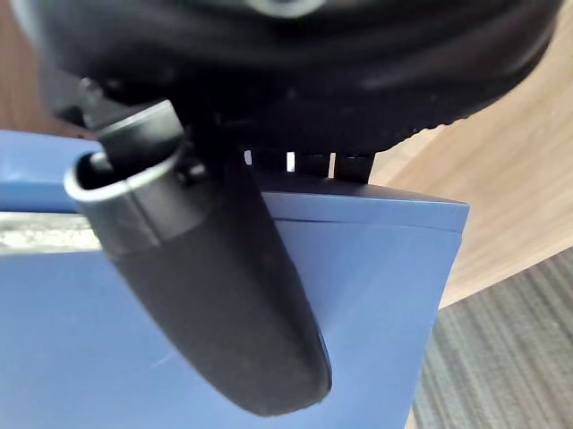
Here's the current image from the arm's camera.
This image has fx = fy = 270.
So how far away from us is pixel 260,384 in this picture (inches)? 2.7 in
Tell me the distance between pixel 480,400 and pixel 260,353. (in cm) 71.5 cm
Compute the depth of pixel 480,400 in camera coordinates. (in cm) 55.0 cm
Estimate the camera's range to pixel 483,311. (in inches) 23.1 in
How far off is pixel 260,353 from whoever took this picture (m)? 0.064 m
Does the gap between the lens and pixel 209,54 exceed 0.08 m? no
